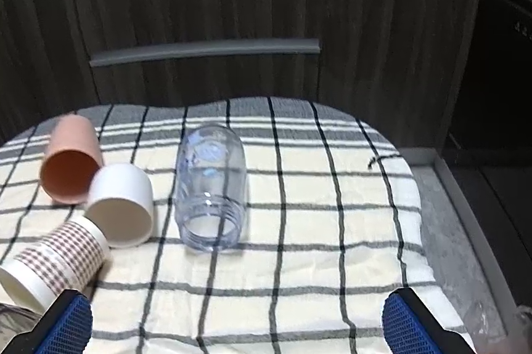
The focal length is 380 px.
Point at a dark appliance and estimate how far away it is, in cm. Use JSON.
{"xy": [527, 172], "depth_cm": 61.9}
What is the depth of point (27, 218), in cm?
39.6
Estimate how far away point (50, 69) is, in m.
0.905
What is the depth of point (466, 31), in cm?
78.6
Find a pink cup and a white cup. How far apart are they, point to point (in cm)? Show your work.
Pink cup: pixel (71, 160), depth: about 41.9 cm
White cup: pixel (119, 196), depth: about 32.4 cm
Difference across the image: about 10.0 cm
Depth difference = 41.9 - 32.4 = 9.5 cm
Total distance = sqrt(difference across the image^2 + depth difference^2) = sqrt(10.0^2 + 9.5^2) = 13.8 cm
